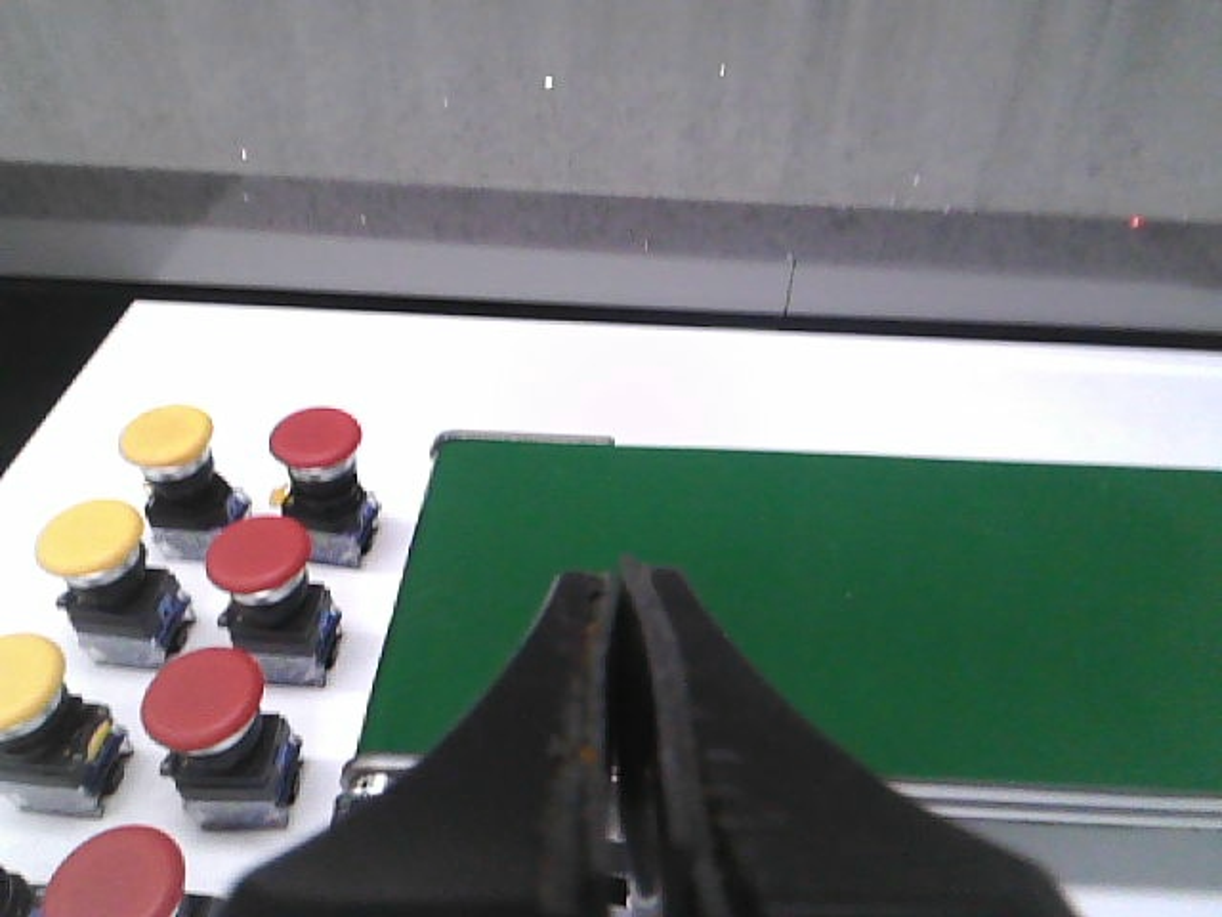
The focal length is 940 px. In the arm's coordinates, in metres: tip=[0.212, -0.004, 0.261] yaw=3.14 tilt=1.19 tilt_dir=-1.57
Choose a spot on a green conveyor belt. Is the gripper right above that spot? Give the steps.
Green conveyor belt: pixel (821, 612)
Spot straight below the gripper: below the image
Offset right in the image ~ 0.086 m
Offset up in the image ~ 0.148 m
Image right, in the arm's axes = (cos(yaw), sin(yaw)) = (cos(3.14), sin(3.14)) = (-1.000, 0.002)
Image up, in the arm's axes = (-sin(yaw), cos(yaw)) = (-0.002, -1.000)
Move = offset right * image right + offset up * image up = 0.086 * (-1.000, 0.002) + 0.148 * (-0.002, -1.000) = (-0.086, -0.148) m
New position = tip + move = (0.212, -0.004) + (-0.086, -0.148) = (0.126, -0.152) m
Length of the move = sqrt((-0.086)**2 + (-0.148)**2) = 0.171 m
Lined up (within 0.02 m)? 0.171 >= 0.02, so no
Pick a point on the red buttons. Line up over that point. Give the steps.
Red buttons: pixel (260, 554)
Spot straight below the gripper: below the image
Offset right in the image ~ -0.125 m
Offset up in the image ~ 0.165 m
Image right, in the arm's axes = (cos(yaw), sin(yaw)) = (cos(3.14), sin(3.14)) = (-1.000, 0.002)
Image up, in the arm's axes = (-sin(yaw), cos(yaw)) = (-0.002, -1.000)
Move = offset right * image right + offset up * image up = -0.125 * (-1.000, 0.002) + 0.165 * (-0.002, -1.000) = (0.125, -0.165) m
New position = tip + move = (0.212, -0.004) + (0.125, -0.165) = (0.337, -0.169) m
Length of the move = sqrt(0.125**2 + (-0.165)**2) = 0.207 m
Lined up before the move (within 0.02 m)? 0.207 >= 0.02, so no
